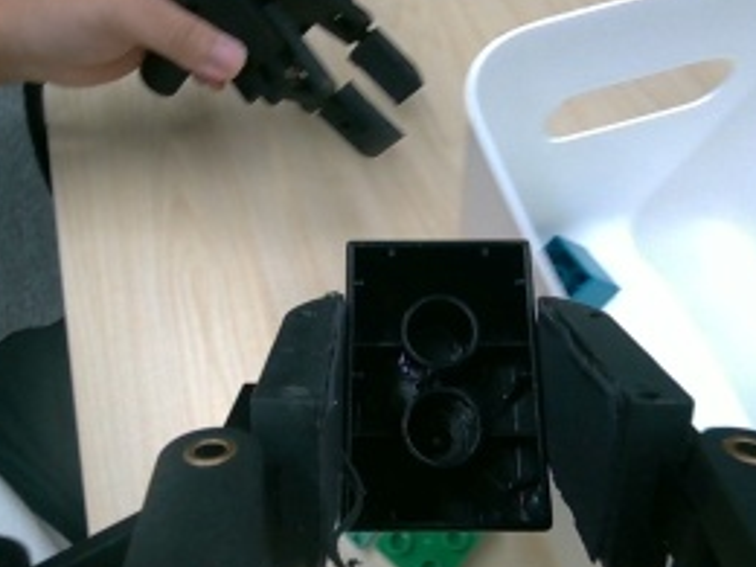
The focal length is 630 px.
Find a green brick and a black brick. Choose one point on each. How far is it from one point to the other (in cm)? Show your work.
Green brick: at (428, 556), depth ≈ 25.2 cm
Black brick: at (440, 379), depth ≈ 10.3 cm
Difference across the image ≈ 8.8 cm
Depth difference = 25.2 - 10.3 = 14.9 cm
Total distance = sqrt(difference across the image^2 + depth difference^2) = sqrt(8.8^2 + 14.9^2) = 17.3 cm
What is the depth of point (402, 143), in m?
0.38
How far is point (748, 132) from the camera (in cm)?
28.8
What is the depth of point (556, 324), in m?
0.09
